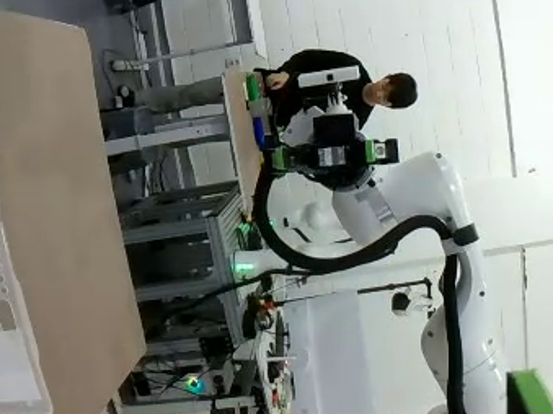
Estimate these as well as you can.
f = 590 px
Distance of the point at column 529, row 286 relative to the point at column 116, row 331 (metres)? Just the number. 3.94
i need the depth for the point at column 178, row 70
Give it in metres. Just the number. 4.21
which of the point at column 162, row 77 and the point at column 90, row 170 does the camera see from farther away point at column 162, row 77
How far is the point at column 529, row 286 from where the picture was taken (metres)? Just the number. 4.21
